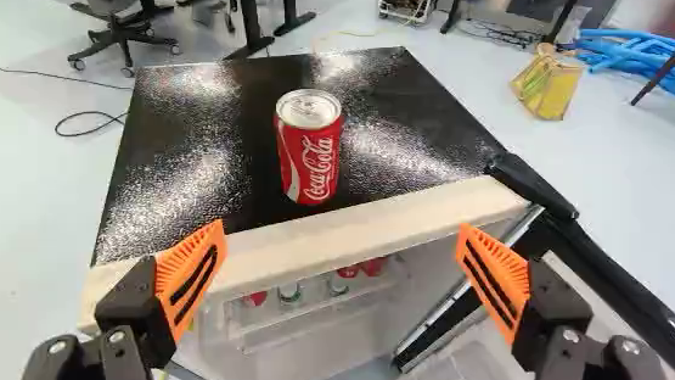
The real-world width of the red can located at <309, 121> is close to 2.1 inches.
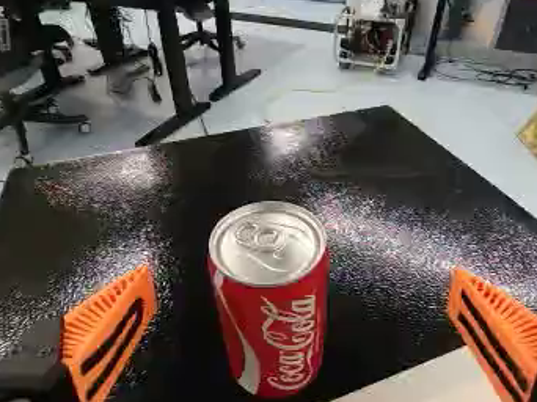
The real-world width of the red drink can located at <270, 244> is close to 2.0 inches.
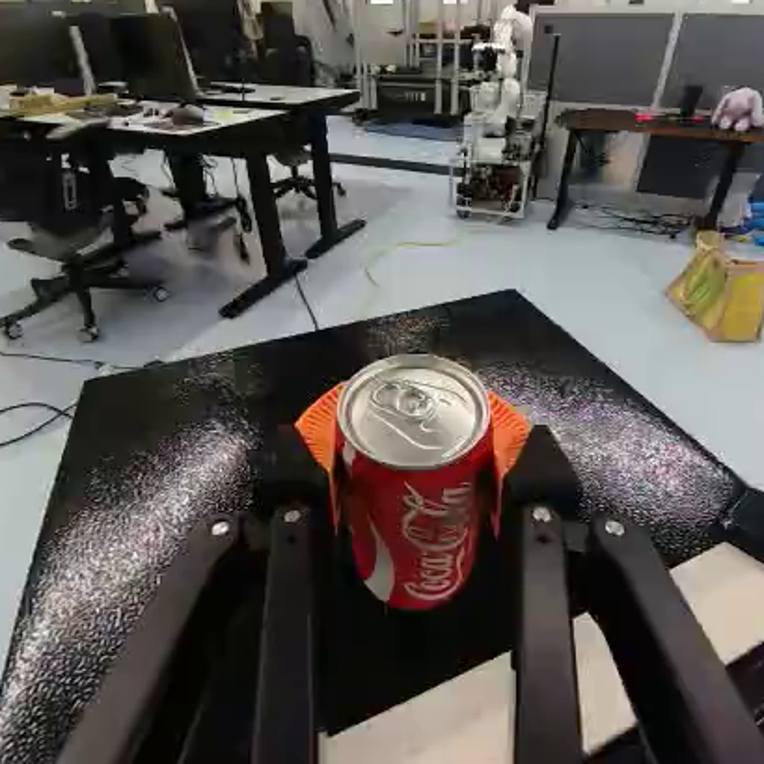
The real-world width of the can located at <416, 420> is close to 1.8 inches.
